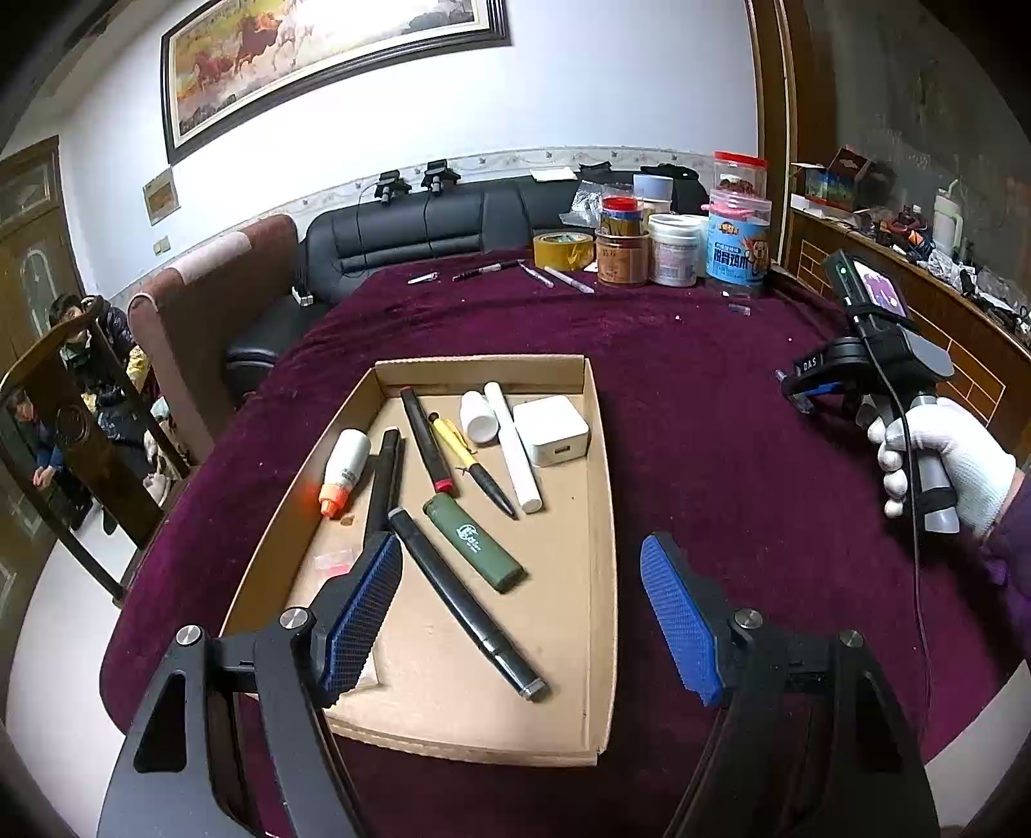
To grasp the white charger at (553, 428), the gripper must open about 48 mm.
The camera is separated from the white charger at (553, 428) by 282 mm.
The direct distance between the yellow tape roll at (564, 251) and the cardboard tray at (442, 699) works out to 641 mm.
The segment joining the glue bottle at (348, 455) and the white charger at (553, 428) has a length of 152 mm.
